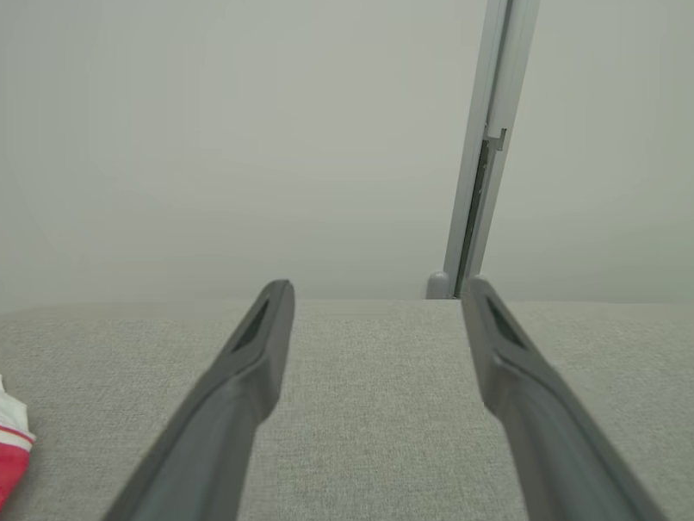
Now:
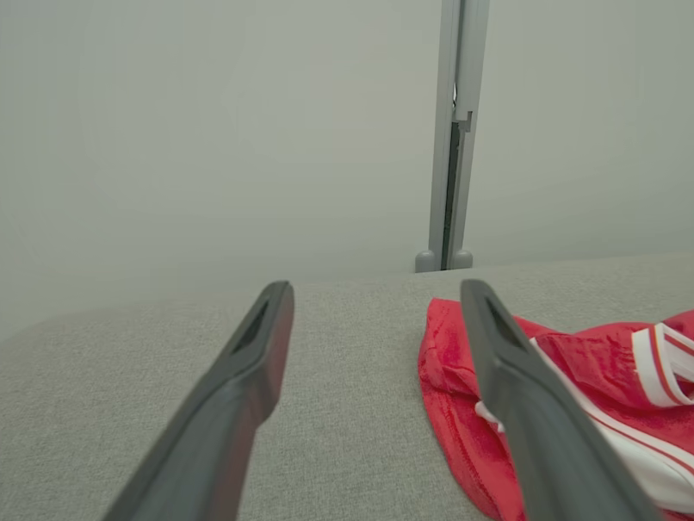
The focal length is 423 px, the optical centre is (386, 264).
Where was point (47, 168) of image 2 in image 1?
[47, 144]
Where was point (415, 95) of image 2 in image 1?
[446, 106]
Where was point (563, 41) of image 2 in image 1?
[611, 64]
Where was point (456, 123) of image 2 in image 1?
[487, 140]
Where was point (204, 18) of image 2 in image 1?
[230, 1]
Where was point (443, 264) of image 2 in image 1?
[457, 288]
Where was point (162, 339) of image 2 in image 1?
[133, 351]
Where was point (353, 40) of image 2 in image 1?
[386, 40]
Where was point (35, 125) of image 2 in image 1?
[39, 97]
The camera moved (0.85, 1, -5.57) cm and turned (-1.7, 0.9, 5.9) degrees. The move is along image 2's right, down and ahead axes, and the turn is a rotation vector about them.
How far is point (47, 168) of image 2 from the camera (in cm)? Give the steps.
Match in image 1: (47, 144)
Lens distortion: too large to triangulate
Depth ≈ 64.7 cm
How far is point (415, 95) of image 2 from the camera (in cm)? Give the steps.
Match in image 1: (446, 106)
Lens distortion: small
Without the rotation = (446, 106) rotated by (1.7, -0.9, -5.9) degrees = (423, 87)
Disparity in x = 423 − 415 = 8 px, too small to triangulate
Depth ≈ 69.9 cm
